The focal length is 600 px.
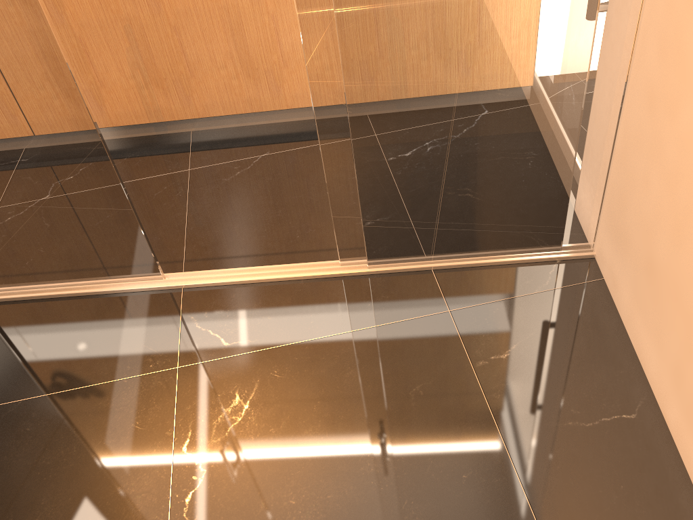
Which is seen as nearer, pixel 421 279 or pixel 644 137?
pixel 644 137

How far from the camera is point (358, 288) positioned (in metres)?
2.33

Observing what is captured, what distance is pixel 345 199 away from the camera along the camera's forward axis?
2196 millimetres

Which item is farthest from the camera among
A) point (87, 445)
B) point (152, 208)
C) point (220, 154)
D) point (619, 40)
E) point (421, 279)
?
point (220, 154)

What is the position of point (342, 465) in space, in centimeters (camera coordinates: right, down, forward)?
(-1, 61, 179)

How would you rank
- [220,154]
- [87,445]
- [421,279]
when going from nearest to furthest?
[87,445] < [421,279] < [220,154]

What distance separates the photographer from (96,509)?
178cm

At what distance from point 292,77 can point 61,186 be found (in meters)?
1.42

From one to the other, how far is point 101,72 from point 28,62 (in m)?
1.39

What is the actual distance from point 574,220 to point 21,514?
2.07 m

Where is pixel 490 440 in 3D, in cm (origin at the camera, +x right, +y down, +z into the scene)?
(43, 54, 179)

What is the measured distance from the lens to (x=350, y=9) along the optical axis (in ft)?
5.61

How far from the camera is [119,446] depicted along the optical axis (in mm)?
1931

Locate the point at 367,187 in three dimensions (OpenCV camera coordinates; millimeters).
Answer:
(73, -257, 2122)

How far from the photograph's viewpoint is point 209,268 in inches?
99.8

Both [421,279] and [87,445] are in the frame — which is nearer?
[87,445]

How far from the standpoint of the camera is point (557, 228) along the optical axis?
2.23 m

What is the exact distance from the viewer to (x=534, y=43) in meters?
1.77

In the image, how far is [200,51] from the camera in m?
3.08

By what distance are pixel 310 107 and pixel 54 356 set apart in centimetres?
186

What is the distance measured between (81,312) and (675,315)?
6.97 ft

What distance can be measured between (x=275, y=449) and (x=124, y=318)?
2.97ft

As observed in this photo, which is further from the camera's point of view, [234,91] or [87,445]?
[234,91]
